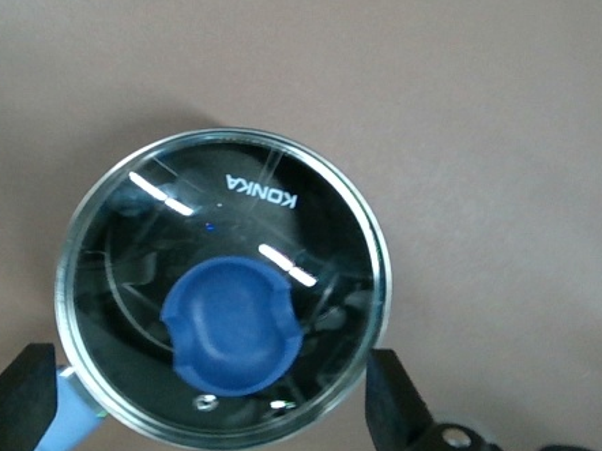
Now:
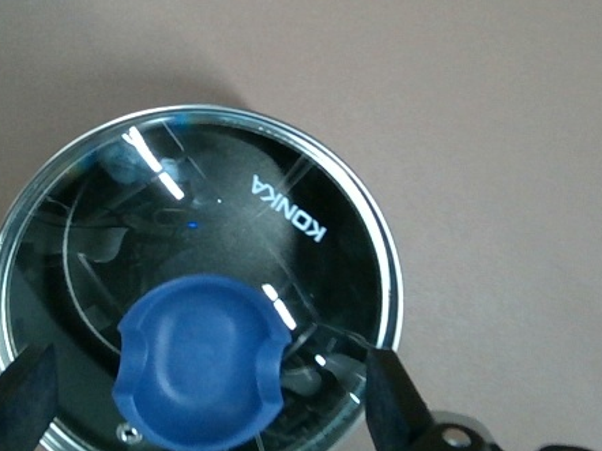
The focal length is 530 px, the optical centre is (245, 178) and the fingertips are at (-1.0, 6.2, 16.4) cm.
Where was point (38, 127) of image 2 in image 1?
[58, 197]
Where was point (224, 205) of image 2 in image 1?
[225, 206]
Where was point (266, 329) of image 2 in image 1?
[268, 284]
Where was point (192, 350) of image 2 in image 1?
[224, 319]
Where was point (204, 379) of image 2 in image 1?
[240, 337]
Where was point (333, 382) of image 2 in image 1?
[355, 312]
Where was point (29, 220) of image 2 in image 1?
[75, 273]
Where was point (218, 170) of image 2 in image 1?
[211, 181]
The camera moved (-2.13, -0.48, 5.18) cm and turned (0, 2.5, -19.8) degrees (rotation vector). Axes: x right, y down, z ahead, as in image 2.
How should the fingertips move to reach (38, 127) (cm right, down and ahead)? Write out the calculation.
Same point in image 1: (58, 197)
Lens distortion: small
With the camera's turn undone = (58, 197) rotated by (0, -2.5, 19.8) degrees = (37, 128)
Parallax in x = 37 - 38 = -1 px, too small to triangulate
Estimated depth: about 28.3 cm
Right of the camera = (x - centre x) * depth / focal length = (38 - 245) * 28.3 / 530 = -11.1 cm
Down from the camera = (y - centre y) * depth / focal length = (127 - 178) * 28.3 / 530 = -2.7 cm
From the fingertips = (right, down, depth) - fingertips = (-11.1, -2.7, 28.3) - (-1.0, 6.2, 16.4) = (-10.1, -8.9, 11.9) cm
Would the fingertips close on that exact spot? no
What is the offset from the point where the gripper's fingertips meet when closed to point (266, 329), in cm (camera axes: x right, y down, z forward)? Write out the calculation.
Same point in image 1: (268, 284)
Lens distortion: small
With the camera's turn undone = (268, 284) rotated by (0, -2.5, 19.8) degrees = (208, 282)
Parallax in x = 208 - 266 = -58 px
Pixels from centre = 208 - 245 = -37 px
Depth = (focal length * move right - pixels from centre * move ahead) / parallax = (530 * (-2.13) - (-37) * 5.18) / (-58) = (-1128.9 - (-191.66)) / (-58) = -937.24 / (-58) = 16.2 cm
Right of the camera = (x - centre x) * depth / focal length = (266 - 245) * 16.2 / 530 = 0.6 cm
Down from the camera = (y - centre y) * depth / focal length = (329 - 178) * 16.2 / 530 = 4.6 cm
From the fingertips = (right, down, depth) - fingertips = (0.6, 4.6, 16.2) - (-1.0, 6.2, 16.4) = (1.6, -1.6, -0.2) cm
Would the fingertips close on that exact spot? maybe
